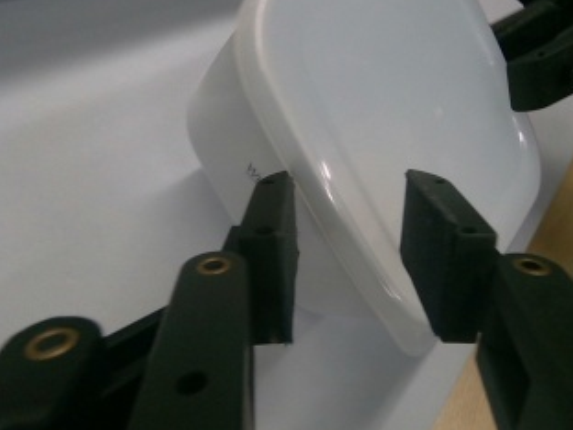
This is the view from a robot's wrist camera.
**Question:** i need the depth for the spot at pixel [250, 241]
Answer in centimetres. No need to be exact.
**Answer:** About 8 centimetres

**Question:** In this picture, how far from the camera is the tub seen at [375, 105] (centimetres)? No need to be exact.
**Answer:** About 15 centimetres

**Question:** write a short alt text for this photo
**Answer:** a close-up of a tilted white container between black gripper fingers.

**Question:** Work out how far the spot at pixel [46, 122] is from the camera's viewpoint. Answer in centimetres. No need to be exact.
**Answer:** About 17 centimetres

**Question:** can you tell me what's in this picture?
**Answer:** black gripper fingers are positioned around a glossy white container with rounded corners, over a pale surface with a bit of wood-coloured surface at the right.

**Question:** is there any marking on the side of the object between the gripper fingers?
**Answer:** yes, there's a small bit of dark printing on its side, too blurry to read fully.

